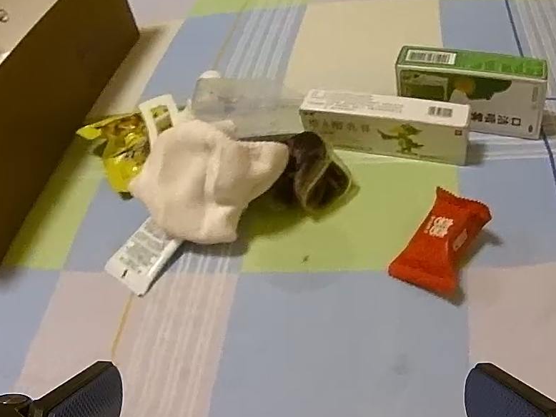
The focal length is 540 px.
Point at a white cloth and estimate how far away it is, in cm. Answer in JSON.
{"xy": [196, 182], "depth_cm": 34.4}
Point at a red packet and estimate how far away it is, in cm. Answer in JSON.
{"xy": [427, 262], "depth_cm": 31.2}
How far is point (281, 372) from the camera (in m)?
0.30
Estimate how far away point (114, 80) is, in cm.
52.8
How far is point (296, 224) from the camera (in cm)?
36.9
